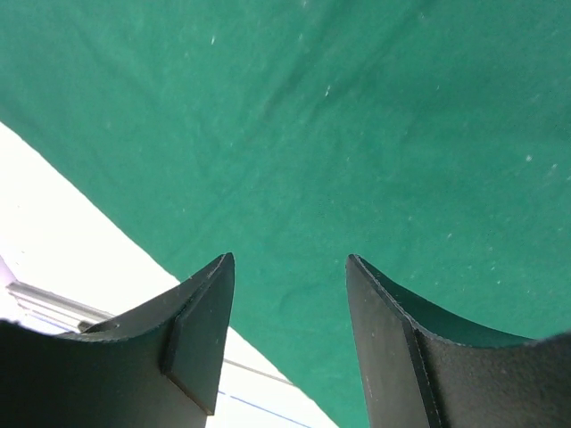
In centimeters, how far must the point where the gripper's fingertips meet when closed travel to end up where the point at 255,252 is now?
16.3

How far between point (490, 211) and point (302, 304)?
17.8 cm

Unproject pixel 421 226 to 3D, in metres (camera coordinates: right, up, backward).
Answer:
(0.084, -0.004, -0.228)

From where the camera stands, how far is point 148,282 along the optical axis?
42.2 centimetres

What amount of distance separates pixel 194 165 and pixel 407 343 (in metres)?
0.245

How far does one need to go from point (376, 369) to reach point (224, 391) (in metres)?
0.476

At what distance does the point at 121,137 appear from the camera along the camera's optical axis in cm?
29.9

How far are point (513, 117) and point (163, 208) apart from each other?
0.281 m

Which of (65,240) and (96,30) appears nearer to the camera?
(96,30)

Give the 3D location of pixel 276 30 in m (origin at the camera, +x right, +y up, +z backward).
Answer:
(-0.009, 0.107, -0.198)

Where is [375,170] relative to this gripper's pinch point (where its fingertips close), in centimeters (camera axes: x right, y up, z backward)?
(5.3, 4.9, -7.1)

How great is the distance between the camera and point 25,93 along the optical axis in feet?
1.048

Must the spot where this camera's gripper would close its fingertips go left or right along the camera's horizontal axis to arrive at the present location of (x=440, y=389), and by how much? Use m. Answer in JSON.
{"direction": "right", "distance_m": 0.026}

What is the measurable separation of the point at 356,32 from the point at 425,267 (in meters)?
0.157

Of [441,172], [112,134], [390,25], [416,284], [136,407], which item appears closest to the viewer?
[136,407]

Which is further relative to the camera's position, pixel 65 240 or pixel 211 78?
pixel 65 240

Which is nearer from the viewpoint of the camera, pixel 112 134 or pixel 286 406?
pixel 112 134

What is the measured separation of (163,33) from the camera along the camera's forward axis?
0.748 feet

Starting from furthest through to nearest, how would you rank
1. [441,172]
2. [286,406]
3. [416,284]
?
[286,406], [416,284], [441,172]

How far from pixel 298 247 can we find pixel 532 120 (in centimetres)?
17.5

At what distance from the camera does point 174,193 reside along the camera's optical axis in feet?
1.017

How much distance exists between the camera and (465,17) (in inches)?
6.30

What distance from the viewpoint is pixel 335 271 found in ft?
0.925

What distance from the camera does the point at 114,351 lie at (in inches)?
1.97

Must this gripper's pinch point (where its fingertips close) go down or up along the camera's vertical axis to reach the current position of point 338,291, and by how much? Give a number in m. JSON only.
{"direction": "down", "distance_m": 0.042}

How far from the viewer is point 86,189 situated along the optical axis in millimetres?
364

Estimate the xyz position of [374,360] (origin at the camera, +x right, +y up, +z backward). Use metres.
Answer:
(0.023, -0.040, -0.099)
